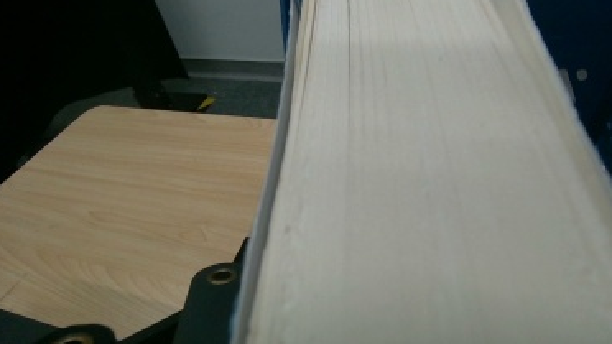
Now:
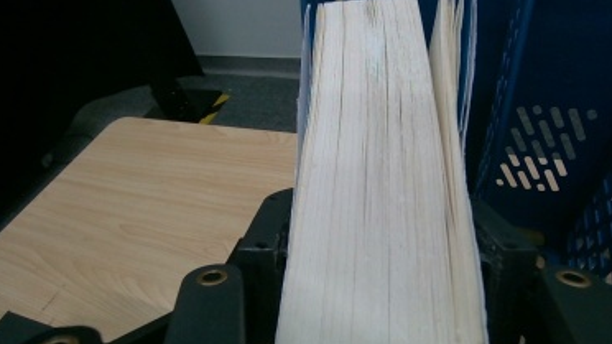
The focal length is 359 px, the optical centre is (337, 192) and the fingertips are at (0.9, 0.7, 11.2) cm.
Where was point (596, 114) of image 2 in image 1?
[586, 74]
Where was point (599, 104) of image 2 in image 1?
[590, 61]
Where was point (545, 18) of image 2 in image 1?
out of view
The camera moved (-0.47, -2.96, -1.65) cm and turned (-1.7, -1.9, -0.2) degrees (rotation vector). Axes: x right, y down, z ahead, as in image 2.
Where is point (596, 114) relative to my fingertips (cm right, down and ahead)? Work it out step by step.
Same point in image 1: (586, 74)
Lens distortion: small
Without the rotation = (586, 74) rotated by (1.7, 1.9, 0.2) degrees = (607, 60)
Parallax in y = 60 - 114 = -54 px
Pixels from centre = 60 - 192 = -132 px
Depth = (focal length * move down - pixels from centre * move ahead) / parallax = (359 * (-2.96) - (-132) * (-1.65)) / (-54) = (-1062.64 - 217.8) / (-54) = -1280.44 / (-54) = 23.7 cm
Right of the camera: about 17.3 cm
Down from the camera: about -5.2 cm
From the fingertips = (right, down, depth) - fingertips = (17.3, -5.2, 23.7) - (0.9, 0.7, 11.2) = (16.4, -5.9, 12.5) cm
Between the fingers? no
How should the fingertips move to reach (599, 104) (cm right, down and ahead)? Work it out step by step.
Same point in image 1: (590, 61)
Lens distortion: small
Without the rotation = (590, 61) rotated by (1.7, 1.9, 0.2) degrees = (612, 46)
Parallax in y = 46 - 104 = -58 px
Pixels from centre = 46 - 192 = -146 px
Depth = (focal length * move down - pixels from centre * move ahead) / parallax = (359 * (-2.96) - (-146) * (-1.65)) / (-58) = (-1062.64 - 240.9) / (-58) = -1303.54 / (-58) = 22.5 cm
Right of the camera: about 16.6 cm
Down from the camera: about -5.5 cm
From the fingertips = (right, down, depth) - fingertips = (16.6, -5.5, 22.5) - (0.9, 0.7, 11.2) = (15.7, -6.2, 11.3) cm
Between the fingers? no
